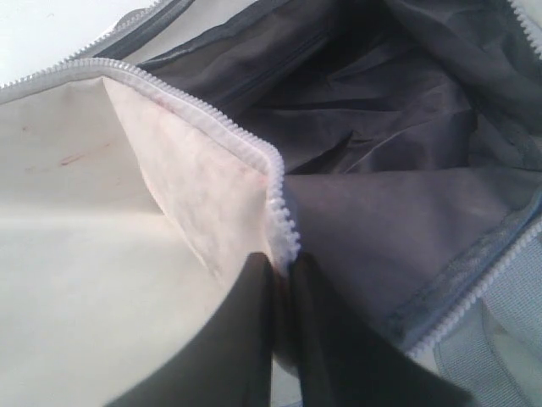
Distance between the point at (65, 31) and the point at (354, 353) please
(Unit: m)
0.466 m

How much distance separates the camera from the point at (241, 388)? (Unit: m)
0.061 m

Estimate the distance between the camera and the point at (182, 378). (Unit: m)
0.064 m

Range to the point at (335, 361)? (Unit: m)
0.068 m

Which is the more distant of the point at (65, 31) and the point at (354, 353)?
The point at (65, 31)

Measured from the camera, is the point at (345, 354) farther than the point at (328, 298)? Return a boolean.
False

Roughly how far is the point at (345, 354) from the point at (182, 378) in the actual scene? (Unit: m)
0.026 m

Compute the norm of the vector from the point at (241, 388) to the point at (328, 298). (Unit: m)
0.034 m

